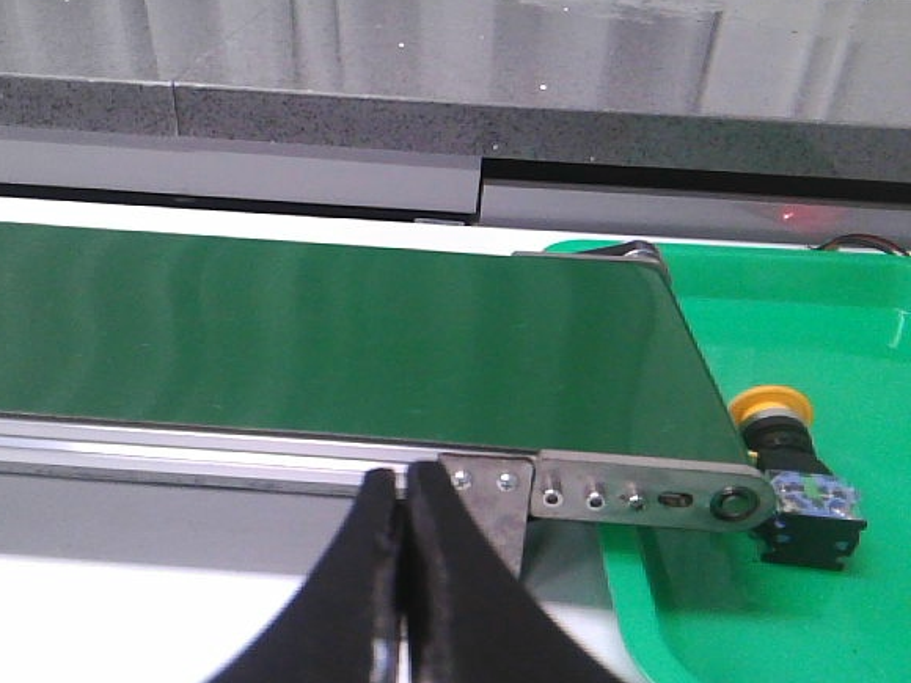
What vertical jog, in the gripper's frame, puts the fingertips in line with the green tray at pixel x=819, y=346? Down by 107 mm
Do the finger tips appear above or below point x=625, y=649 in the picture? Above
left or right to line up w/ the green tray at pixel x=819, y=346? Right
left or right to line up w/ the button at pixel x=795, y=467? Right
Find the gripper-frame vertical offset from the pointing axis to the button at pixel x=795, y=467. Down by 100 mm
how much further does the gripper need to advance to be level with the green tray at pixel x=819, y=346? 323 mm
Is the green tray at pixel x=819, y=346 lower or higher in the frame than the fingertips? Higher
